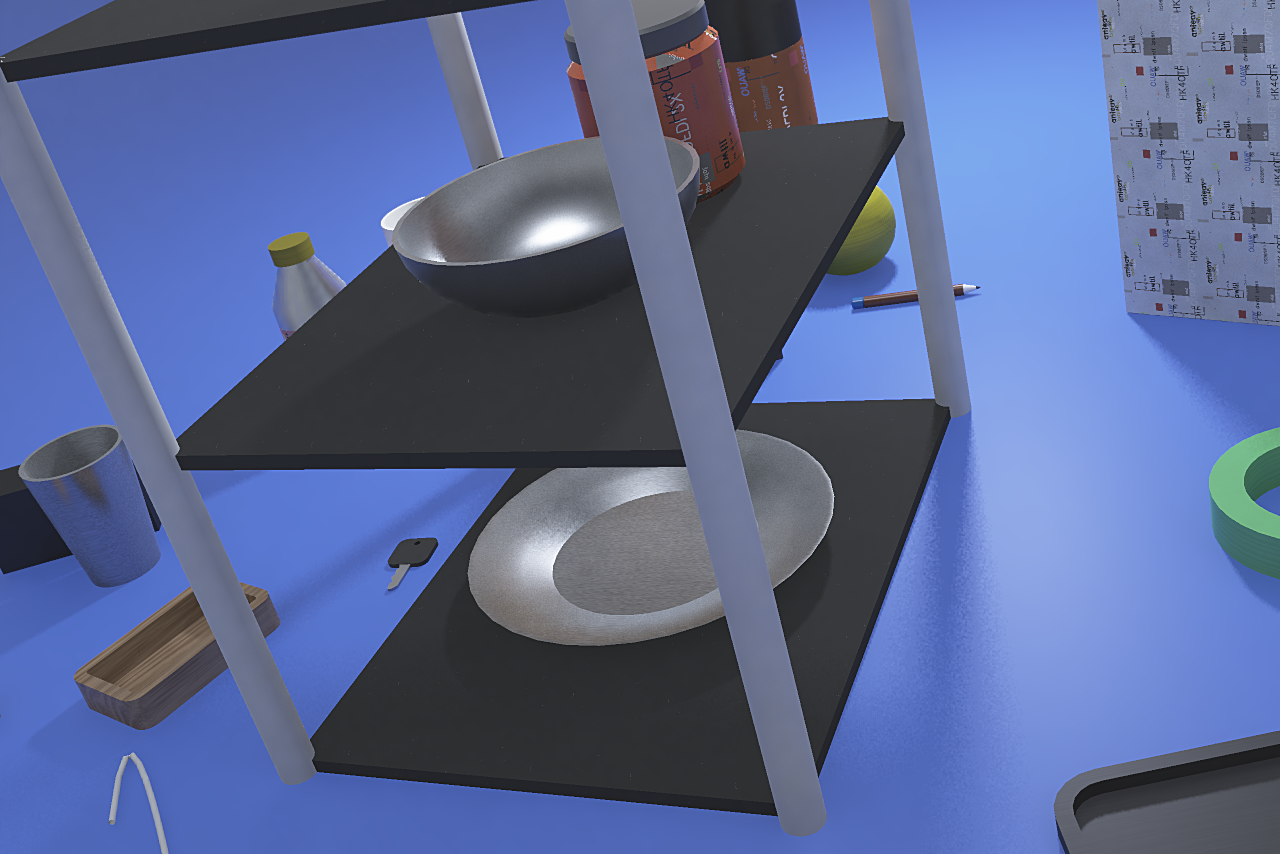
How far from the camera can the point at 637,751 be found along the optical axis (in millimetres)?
710

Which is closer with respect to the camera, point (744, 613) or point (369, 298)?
point (744, 613)

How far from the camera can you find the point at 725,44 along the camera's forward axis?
1148 mm

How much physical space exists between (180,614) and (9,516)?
0.632 ft

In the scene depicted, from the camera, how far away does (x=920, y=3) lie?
171.9 cm

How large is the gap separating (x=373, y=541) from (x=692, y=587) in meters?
0.25

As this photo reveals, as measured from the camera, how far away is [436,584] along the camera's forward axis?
87.9cm

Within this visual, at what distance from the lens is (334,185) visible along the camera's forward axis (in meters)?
1.65

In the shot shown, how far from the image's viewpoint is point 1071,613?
734 millimetres

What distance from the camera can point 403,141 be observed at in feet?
5.69

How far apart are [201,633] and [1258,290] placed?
669 mm

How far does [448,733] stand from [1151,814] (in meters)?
0.34

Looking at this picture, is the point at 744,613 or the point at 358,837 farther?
the point at 358,837

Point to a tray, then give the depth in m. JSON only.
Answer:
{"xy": [162, 661], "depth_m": 0.887}

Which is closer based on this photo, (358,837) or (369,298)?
(358,837)

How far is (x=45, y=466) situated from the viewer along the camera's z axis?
3.223ft

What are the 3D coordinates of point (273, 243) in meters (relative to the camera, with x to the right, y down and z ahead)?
(-0.259, -0.130, 1.067)

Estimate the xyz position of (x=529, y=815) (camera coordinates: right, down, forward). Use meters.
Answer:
(-0.051, 0.180, 0.701)

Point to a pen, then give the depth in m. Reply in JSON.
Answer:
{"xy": [902, 297], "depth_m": 1.064}
